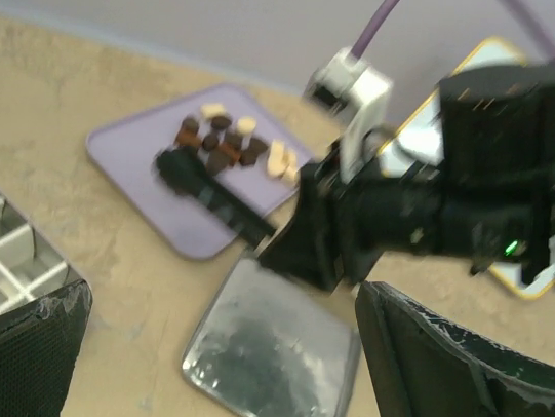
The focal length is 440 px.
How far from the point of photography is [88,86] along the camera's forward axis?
0.595 meters

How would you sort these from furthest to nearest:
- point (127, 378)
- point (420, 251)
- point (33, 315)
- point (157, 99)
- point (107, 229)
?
point (157, 99) > point (107, 229) > point (127, 378) > point (420, 251) > point (33, 315)

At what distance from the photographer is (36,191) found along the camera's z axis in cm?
46.9

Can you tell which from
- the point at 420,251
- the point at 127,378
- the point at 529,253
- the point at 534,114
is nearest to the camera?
the point at 534,114

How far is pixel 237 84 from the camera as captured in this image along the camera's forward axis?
0.759 meters

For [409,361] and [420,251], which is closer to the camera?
[409,361]

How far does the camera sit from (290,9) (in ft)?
2.295

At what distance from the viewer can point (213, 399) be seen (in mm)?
426

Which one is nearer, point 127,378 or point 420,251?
point 420,251

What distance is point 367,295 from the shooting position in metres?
0.145

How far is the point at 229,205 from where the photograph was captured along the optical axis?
1.244 ft

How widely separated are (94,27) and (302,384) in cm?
58.8

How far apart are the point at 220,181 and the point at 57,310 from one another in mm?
275

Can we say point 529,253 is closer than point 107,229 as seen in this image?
Yes

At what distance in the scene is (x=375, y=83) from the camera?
29.0cm

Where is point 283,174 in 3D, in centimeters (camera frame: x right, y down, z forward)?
(0.8, -5.0, 65.0)

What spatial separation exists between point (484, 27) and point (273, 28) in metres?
0.375

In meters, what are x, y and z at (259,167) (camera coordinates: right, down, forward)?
(-0.029, -0.059, 0.653)

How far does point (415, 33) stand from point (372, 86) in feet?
1.846

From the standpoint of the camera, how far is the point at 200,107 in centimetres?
67.2

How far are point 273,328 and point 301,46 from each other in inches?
19.06

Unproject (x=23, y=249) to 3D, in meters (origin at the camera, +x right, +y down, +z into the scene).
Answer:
(-0.235, 0.037, 0.393)

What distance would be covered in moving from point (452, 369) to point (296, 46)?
730mm
